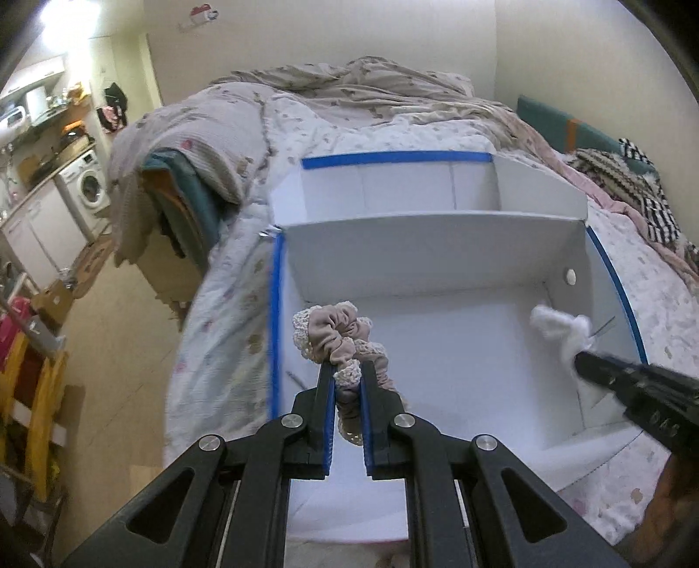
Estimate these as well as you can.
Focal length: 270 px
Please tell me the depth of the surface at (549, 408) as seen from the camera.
225mm
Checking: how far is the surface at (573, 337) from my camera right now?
139mm
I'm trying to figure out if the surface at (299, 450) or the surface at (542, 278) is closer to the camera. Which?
the surface at (299, 450)
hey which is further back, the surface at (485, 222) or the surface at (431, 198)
the surface at (431, 198)
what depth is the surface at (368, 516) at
187mm
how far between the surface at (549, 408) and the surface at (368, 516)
228mm
